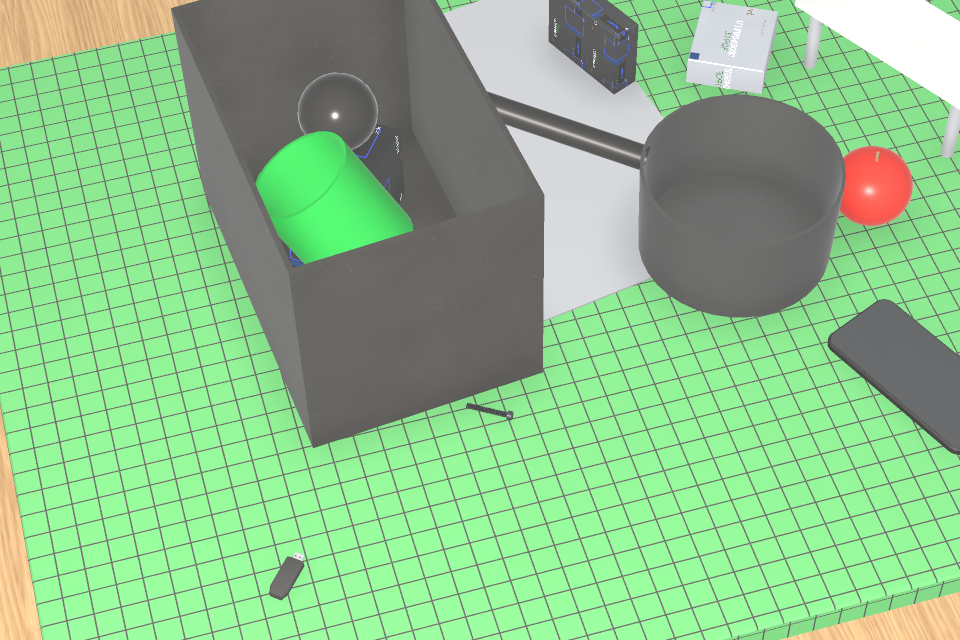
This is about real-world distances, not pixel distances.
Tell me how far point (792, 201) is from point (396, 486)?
0.447 metres

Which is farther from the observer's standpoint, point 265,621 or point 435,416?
point 435,416

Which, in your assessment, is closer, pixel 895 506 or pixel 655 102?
pixel 895 506

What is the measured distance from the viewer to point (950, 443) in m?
1.691

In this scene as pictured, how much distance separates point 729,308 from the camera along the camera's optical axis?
5.818ft

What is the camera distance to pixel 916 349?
5.742 feet

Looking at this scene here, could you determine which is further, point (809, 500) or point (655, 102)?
point (655, 102)

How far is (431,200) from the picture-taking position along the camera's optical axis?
186.6cm

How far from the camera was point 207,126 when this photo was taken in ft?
5.638

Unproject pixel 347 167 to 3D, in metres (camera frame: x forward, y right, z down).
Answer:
(1.627, -0.101, -0.117)

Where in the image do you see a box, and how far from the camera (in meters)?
[732, 47], 1.942 meters

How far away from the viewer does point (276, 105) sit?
183.0 cm

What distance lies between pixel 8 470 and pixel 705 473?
41.70 inches

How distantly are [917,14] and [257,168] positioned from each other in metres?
0.605

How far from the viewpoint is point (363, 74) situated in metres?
1.842

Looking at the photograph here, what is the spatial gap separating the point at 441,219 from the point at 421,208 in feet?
0.072

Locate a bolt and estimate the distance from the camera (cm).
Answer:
[491,411], 172.2 cm

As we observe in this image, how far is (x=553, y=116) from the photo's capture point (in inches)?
70.06

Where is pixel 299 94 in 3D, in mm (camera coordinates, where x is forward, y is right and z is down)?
(1831, -155, -194)
